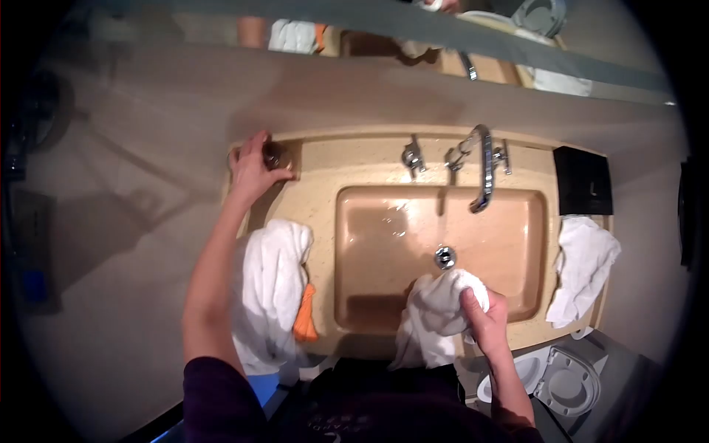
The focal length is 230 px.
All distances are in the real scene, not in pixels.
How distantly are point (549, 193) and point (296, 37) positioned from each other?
0.782 meters

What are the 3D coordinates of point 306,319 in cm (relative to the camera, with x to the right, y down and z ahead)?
(-10.0, 24.2, 48.6)

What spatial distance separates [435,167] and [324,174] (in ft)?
0.867

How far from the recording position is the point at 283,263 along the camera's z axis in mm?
428

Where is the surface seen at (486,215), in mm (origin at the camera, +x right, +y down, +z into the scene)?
(394, 1, 565)

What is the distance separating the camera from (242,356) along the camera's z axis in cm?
43.3

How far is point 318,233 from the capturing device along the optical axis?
52.9 centimetres

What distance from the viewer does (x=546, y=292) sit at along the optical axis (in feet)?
1.373

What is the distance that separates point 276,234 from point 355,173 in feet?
0.743

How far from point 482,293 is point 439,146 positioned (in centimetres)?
35.1

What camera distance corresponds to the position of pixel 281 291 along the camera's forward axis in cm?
41.4

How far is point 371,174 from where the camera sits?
0.515 meters

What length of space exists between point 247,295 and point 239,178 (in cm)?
23.2

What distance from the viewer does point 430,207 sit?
0.591 m

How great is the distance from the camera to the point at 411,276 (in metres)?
0.595

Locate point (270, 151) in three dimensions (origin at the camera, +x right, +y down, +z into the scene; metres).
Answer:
(-0.186, -0.152, 0.506)

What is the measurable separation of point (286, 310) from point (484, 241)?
54.7cm

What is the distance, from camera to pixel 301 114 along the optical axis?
1.481 ft
